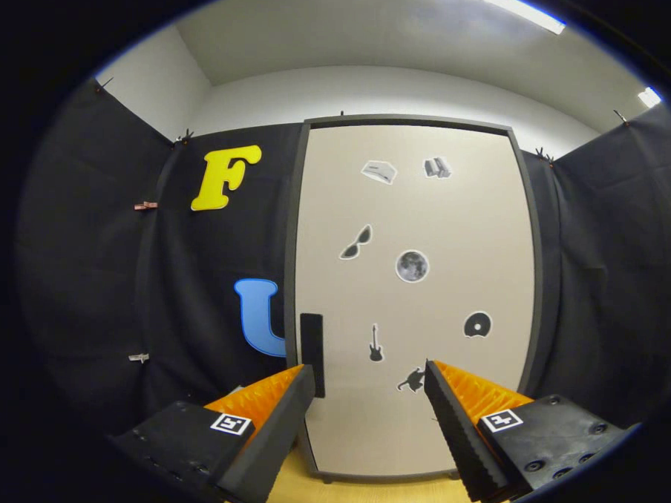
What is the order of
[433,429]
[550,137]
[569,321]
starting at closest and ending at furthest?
[433,429], [569,321], [550,137]

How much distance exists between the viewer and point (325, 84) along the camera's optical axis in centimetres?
102.8

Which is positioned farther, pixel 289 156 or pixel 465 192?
pixel 289 156

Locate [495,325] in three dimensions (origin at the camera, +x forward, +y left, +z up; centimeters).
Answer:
(24.4, -19.8, -10.7)

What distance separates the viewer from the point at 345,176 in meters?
0.314

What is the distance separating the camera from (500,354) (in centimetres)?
23.6

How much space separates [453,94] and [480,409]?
1649mm

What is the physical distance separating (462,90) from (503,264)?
1.549 metres

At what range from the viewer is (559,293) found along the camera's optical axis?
2.414 feet

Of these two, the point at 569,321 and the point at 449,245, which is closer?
the point at 449,245

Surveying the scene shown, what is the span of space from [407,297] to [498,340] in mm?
142

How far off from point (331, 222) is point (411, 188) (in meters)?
0.115

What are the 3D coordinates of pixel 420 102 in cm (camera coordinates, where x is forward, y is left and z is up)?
(101.6, -41.4, 92.9)

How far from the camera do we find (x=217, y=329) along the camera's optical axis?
2.470ft

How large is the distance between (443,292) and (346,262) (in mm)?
126

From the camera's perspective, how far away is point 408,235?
0.286m

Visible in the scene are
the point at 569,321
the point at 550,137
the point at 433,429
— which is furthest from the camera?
the point at 550,137

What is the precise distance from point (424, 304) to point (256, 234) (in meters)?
0.666

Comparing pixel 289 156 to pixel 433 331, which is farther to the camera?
pixel 289 156

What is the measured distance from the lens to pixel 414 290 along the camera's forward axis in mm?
274

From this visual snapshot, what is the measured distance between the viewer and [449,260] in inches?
10.65

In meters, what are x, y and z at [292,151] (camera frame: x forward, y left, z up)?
(0.842, 0.175, 0.430)

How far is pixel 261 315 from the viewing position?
75.1cm
